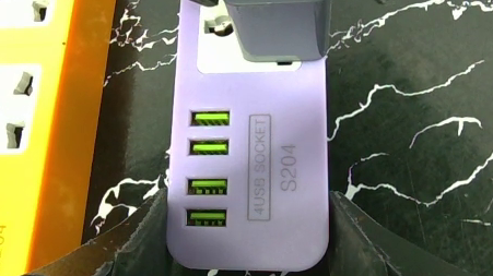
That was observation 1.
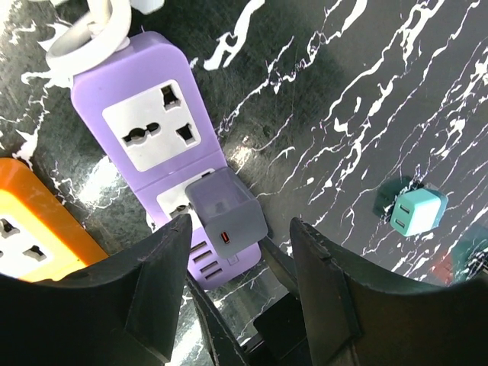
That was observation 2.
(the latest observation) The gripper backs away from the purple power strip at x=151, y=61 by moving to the right.
